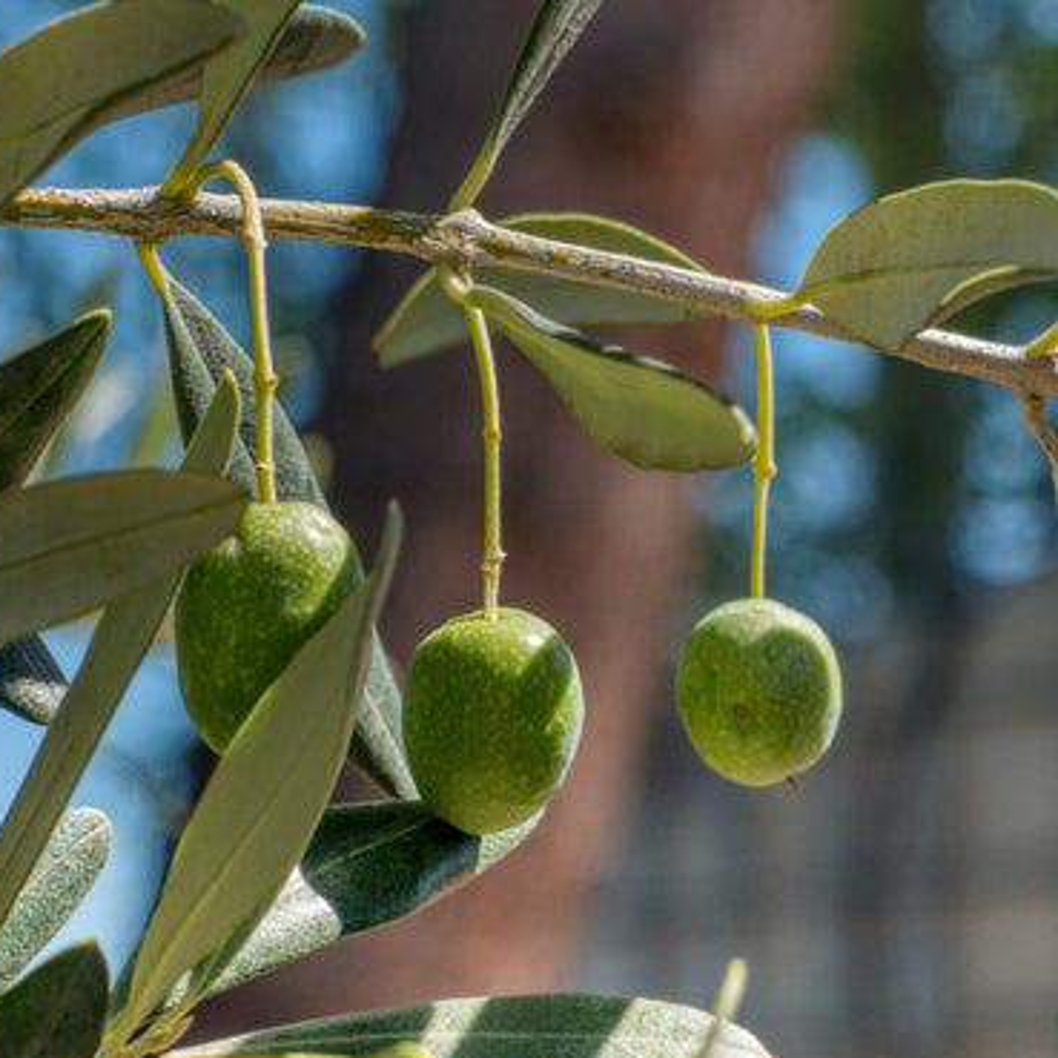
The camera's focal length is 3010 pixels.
Report the depth value at the dark green leaf seen at x=70, y=744. Roughly is fine. Spell it out.
Answer:
twenty-four centimetres
camera to the sunlit leaf seen at x=531, y=1042 distance pls
Roughly is fine. Spell it out.
Answer:
twenty-five centimetres
Work out how far the unripe green olive seen at x=256, y=609 is from the camera's viewpoint. Roughly is fine. Spell it out.
Answer:
twenty-six centimetres
What depth does the camera see the olive stem seen at x=488, y=440 at? Roughly is fine. Spell it out.
Answer:
thirty centimetres
